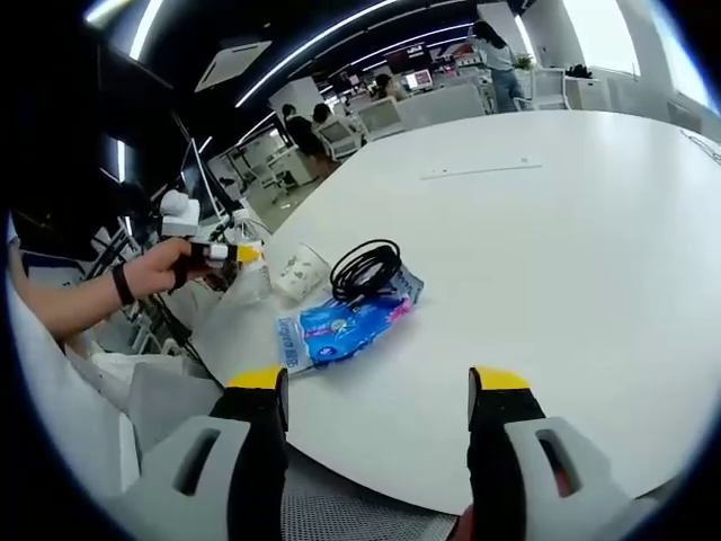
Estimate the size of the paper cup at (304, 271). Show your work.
True size: about 8.1 cm
Edge pixels: (287, 295), (317, 254)
Apparent size = sqrt((317 - 287)^2 + (295 - 254)^2) = 51 px
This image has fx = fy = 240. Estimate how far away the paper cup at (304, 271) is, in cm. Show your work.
Distance = focal length * true size / apparent size = 240 * 8.1 / 51 = 38.1 cm
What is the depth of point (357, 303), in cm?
27.3
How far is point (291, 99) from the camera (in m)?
4.049
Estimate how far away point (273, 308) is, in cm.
40.5
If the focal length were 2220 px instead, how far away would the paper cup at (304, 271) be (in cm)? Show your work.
Distance = focal length * true size / apparent size = 2220 * 8.1 / 51 = 352.6 cm
